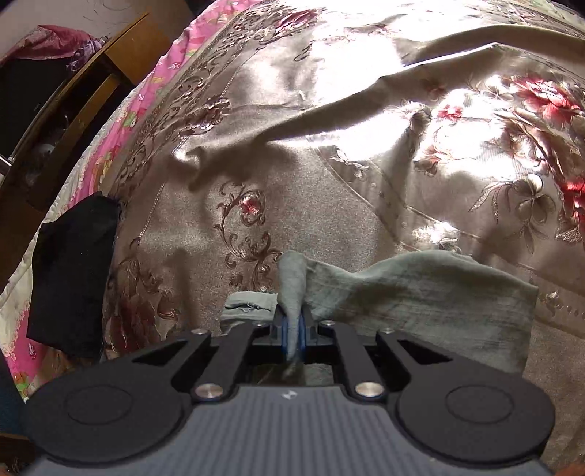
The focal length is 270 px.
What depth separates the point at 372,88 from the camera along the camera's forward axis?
24.8 centimetres

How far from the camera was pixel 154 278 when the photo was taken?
24.7 centimetres

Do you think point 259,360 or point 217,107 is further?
point 217,107

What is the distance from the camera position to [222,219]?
0.246 metres

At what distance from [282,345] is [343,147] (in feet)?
0.640

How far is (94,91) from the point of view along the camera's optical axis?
790 mm

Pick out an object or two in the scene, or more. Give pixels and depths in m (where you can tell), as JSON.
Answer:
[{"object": "black garment", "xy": [73, 275], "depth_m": 0.274}, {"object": "pants", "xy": [421, 293], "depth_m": 0.128}, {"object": "wooden cabinet", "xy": [62, 110]}]

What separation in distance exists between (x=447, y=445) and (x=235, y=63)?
51.4 centimetres

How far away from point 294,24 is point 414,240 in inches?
18.61

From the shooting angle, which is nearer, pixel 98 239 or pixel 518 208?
pixel 518 208

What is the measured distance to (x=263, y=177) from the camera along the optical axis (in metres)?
0.250

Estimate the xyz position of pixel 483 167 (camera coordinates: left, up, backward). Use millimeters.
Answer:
(-167, 68, -184)

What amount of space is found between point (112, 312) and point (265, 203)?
22.2cm

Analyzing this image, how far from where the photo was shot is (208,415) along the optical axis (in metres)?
0.048

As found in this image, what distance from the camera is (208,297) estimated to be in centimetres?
21.6

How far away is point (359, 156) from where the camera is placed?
0.739 ft

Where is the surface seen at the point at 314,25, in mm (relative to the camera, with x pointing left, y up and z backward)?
(-45, 395, -365)

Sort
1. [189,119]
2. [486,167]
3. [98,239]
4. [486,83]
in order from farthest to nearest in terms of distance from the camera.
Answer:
[189,119] → [98,239] → [486,83] → [486,167]
